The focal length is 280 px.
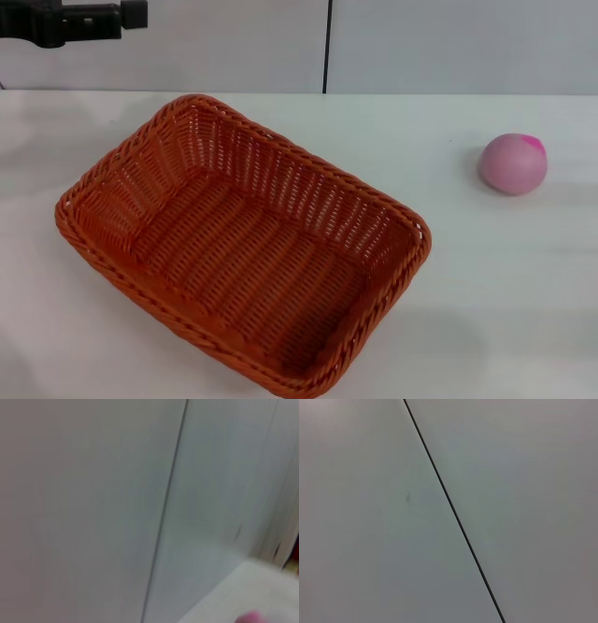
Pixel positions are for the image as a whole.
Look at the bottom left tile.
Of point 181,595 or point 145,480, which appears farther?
point 181,595

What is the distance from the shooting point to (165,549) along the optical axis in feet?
1.29

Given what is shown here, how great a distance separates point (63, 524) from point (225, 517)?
1.336ft

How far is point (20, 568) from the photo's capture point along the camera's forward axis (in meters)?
0.21

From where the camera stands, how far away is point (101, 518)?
0.878ft

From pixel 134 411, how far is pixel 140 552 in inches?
6.26

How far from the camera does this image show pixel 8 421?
0.18 m

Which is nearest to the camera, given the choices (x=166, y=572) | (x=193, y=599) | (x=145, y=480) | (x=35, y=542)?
(x=35, y=542)

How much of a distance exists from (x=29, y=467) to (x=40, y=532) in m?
0.05

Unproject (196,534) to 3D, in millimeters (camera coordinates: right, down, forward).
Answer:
(85, 38, 479)

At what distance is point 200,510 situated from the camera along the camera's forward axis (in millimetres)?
456

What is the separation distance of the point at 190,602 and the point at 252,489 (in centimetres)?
29.0

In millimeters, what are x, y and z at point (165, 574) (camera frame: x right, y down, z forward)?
(29, 93, 423)

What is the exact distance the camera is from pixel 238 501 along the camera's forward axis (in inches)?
23.68

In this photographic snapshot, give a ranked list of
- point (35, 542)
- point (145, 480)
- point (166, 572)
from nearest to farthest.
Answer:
point (35, 542) < point (145, 480) < point (166, 572)

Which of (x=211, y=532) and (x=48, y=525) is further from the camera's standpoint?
(x=211, y=532)

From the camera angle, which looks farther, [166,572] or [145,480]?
[166,572]

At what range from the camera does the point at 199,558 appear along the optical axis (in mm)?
527

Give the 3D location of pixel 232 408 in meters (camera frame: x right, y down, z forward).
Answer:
(0.127, -0.155, 0.426)

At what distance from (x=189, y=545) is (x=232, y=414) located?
0.21 m

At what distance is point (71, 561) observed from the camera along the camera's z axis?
0.25 metres

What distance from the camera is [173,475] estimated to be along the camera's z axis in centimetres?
34.9

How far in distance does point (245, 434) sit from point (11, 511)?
1.417 ft
